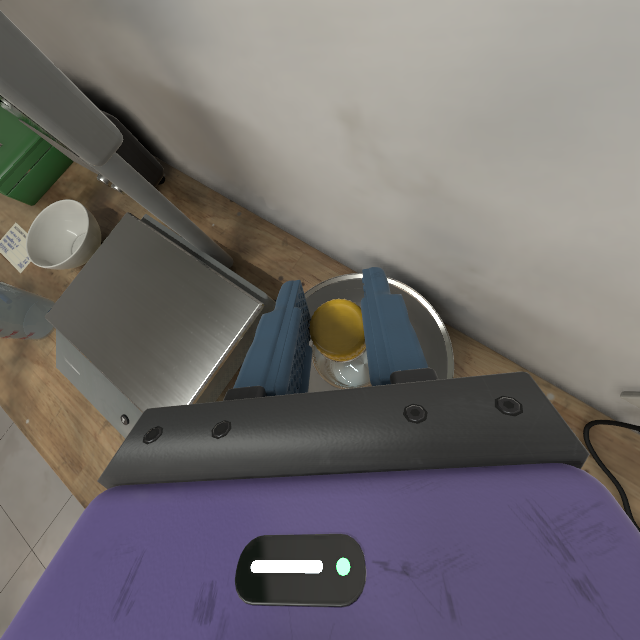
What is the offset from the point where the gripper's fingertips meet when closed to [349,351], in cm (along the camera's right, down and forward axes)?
(0.6, 2.8, -1.2)

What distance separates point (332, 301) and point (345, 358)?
1.19 inches

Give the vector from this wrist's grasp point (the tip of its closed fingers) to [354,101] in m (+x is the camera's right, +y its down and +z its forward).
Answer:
(0.015, -0.138, 0.043)

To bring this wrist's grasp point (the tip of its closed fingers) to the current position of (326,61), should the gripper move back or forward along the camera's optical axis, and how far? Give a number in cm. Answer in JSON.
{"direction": "forward", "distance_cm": 2.9}

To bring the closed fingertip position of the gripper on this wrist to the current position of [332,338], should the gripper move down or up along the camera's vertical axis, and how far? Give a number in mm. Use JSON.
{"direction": "down", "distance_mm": 22}

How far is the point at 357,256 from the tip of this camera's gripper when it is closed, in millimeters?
313

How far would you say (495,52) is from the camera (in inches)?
5.00

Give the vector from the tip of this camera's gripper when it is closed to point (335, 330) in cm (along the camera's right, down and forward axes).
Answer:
(0.0, 1.8, -0.9)

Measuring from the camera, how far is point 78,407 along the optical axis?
551mm

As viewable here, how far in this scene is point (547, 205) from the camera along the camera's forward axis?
17.7cm

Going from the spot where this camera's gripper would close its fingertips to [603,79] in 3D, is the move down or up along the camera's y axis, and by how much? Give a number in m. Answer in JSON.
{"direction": "up", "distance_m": 0.084}

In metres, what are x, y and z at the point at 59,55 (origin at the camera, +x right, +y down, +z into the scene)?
(-0.426, -0.433, 0.466)

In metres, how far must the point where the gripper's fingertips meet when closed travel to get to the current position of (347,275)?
0.261

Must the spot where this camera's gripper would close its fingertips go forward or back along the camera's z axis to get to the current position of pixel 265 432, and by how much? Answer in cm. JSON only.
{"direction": "back", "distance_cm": 9.0}

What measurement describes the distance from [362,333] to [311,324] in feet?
0.087

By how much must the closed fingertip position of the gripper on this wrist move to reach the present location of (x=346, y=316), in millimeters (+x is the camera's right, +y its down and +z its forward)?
(5, 10, -8)

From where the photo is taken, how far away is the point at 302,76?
20.4 cm

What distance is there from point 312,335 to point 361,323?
26 mm

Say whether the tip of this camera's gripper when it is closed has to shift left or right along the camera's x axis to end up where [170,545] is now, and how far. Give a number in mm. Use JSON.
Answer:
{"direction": "left", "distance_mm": 33}

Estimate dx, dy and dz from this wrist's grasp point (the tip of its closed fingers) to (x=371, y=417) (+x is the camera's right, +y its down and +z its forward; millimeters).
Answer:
(3, 33, -93)
